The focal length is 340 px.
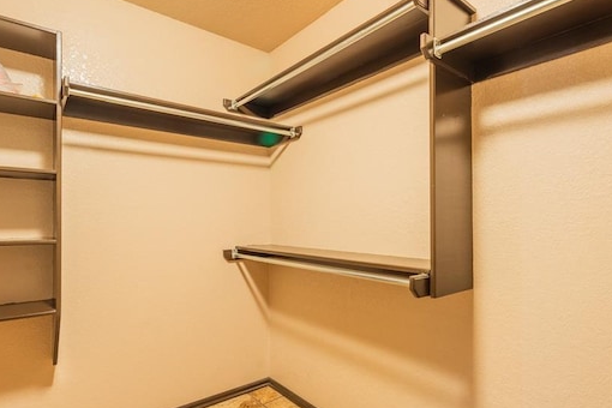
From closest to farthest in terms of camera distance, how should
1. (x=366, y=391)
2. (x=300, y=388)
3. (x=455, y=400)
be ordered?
(x=455, y=400) → (x=366, y=391) → (x=300, y=388)

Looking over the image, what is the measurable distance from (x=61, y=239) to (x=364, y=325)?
1403 mm

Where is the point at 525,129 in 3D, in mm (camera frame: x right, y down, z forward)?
(690, -235, 1135)

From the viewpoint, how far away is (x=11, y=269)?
4.30ft

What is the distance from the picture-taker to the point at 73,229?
147 cm

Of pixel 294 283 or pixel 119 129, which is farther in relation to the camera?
pixel 294 283

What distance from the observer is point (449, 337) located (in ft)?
4.19

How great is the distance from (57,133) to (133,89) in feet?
1.78

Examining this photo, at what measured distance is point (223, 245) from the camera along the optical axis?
197 cm

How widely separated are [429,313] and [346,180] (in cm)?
71

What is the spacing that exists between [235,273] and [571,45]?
69.5 inches

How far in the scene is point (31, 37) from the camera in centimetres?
130

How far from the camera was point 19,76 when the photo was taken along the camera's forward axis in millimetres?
1393

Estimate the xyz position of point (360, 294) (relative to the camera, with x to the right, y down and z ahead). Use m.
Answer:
(0.25, 0.43, 1.59)

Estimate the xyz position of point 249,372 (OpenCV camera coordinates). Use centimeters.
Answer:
(-36, 105, 202)

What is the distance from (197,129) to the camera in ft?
6.09

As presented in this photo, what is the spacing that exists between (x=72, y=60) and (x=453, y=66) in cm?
161

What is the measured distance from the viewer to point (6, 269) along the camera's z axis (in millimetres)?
1302

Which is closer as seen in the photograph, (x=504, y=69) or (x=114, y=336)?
(x=504, y=69)

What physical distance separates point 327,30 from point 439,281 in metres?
1.45

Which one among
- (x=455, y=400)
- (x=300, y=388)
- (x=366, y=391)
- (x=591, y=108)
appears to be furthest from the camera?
(x=300, y=388)

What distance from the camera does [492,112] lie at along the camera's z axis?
1.21m

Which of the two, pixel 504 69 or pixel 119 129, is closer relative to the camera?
pixel 504 69
